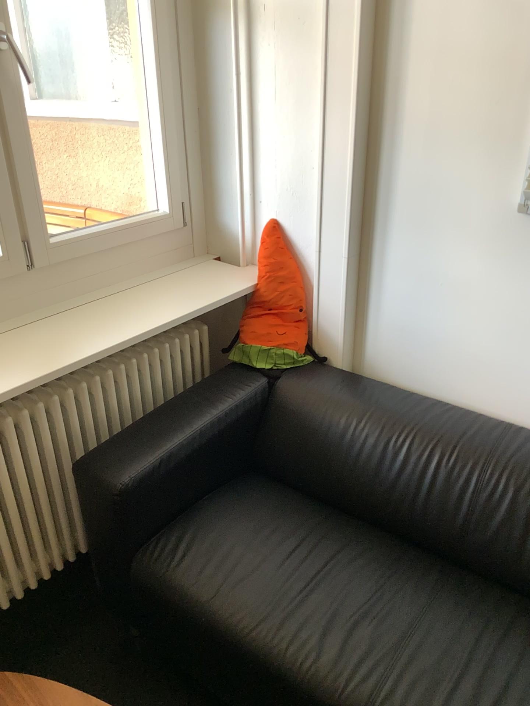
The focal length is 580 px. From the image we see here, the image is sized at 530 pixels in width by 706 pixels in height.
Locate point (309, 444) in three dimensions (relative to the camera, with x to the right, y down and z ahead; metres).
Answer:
(0.14, 0.30, 1.80)

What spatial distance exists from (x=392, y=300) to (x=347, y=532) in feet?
2.36

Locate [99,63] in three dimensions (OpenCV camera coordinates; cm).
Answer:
(-65, -111, 230)

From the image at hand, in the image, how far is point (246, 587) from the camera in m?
1.45

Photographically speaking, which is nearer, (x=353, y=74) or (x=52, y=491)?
(x=353, y=74)

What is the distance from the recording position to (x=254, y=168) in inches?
78.5

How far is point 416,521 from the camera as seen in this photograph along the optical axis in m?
1.62

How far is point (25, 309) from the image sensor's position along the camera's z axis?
5.74 ft

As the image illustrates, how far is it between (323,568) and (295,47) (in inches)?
58.0

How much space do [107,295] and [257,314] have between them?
1.62ft

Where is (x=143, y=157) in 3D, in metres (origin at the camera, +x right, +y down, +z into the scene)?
(-0.46, -0.72, 2.24)

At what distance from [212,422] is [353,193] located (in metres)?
0.82

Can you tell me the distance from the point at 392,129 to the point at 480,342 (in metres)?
0.66

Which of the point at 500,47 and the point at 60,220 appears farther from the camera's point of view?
the point at 60,220

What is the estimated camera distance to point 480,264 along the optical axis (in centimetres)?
161

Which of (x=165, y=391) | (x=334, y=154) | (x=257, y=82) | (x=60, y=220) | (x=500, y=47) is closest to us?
(x=500, y=47)

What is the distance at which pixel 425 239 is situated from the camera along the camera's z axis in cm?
170

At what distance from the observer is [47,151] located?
2.50 metres

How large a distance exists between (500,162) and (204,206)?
3.52 ft

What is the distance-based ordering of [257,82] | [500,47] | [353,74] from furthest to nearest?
1. [257,82]
2. [353,74]
3. [500,47]

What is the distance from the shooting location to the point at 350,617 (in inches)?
53.0

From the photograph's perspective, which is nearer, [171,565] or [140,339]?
[171,565]

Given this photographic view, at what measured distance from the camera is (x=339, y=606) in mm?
1376
